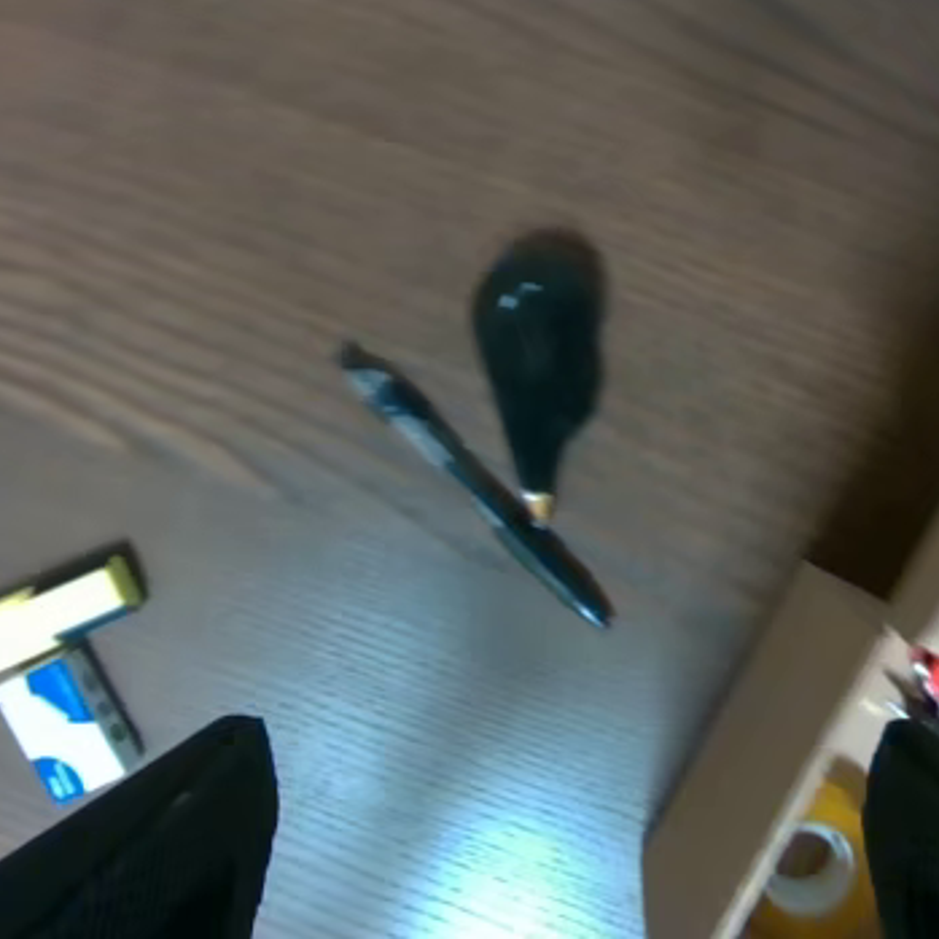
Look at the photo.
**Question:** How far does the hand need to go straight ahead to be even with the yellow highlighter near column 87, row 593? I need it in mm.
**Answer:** Approx. 199 millimetres.

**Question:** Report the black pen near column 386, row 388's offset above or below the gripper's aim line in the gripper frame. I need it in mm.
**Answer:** Shift 48 millimetres down.

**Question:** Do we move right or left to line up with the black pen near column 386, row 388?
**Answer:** The black pen near column 386, row 388? left.

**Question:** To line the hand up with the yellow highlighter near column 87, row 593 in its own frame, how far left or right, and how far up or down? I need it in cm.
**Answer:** Go 17.9 centimetres left and 11.8 centimetres down.

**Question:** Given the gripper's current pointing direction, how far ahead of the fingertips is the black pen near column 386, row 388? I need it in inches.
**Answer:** 9.1 inches or so.

